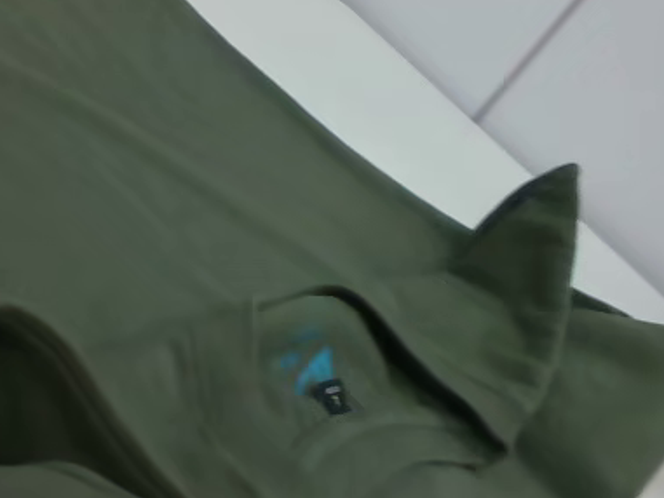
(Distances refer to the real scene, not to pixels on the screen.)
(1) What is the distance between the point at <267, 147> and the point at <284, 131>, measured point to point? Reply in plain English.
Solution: It's about 3.3cm.
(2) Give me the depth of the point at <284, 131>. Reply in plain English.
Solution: Maybe 60.5cm.
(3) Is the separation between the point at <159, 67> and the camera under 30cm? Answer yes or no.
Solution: no
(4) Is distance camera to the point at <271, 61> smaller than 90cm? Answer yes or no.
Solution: yes
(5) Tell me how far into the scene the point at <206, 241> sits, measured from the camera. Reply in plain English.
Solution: Depth: 46.1cm.
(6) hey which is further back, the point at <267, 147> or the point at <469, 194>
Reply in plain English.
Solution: The point at <469, 194>, I'd say.
